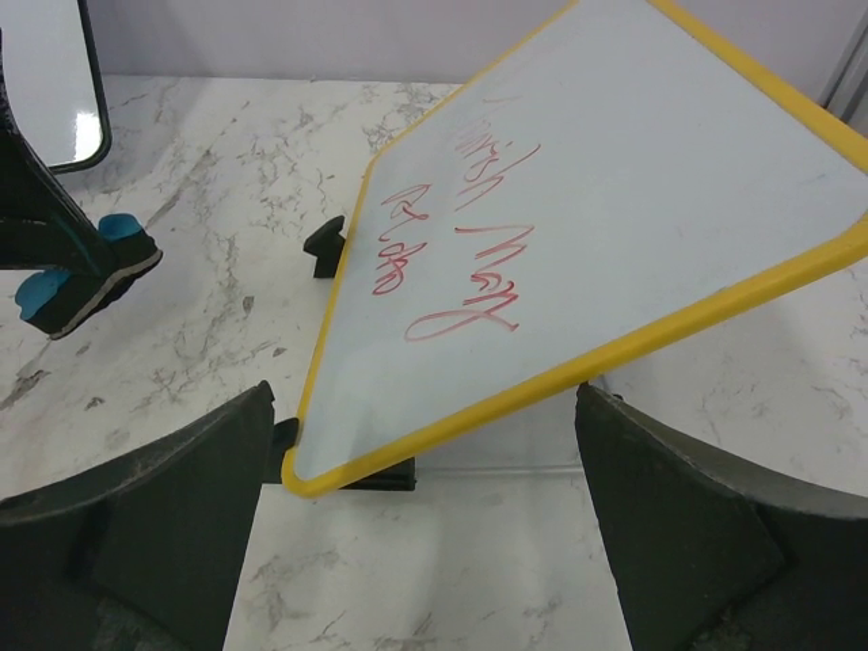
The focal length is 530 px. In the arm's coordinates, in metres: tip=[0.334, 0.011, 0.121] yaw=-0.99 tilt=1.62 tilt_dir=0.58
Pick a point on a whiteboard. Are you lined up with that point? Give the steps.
Whiteboard: pixel (621, 186)
Where the gripper would land if lowered vertically: (428, 459)
Gap right in the image: about 0.069 m
Gap up in the image: about 0.076 m
Image right, in the arm's axes = (cos(yaw), sin(yaw)) = (cos(-0.99), sin(-0.99)) = (0.549, -0.836)
Image up, in the arm's axes = (-sin(yaw), cos(yaw)) = (0.836, 0.549)
Move = gap right * image right + gap up * image up = 0.069 * (0.549, -0.836) + 0.076 * (0.836, 0.549) = (0.101, -0.016) m
Target = tip + move = (0.334, 0.011) + (0.101, -0.016) = (0.435, -0.005) m
Distance to move = sqrt(0.101^2 + (-0.016)^2) = 0.102 m
Lined up (within 0.02 m)? 0.102 >= 0.02, so no
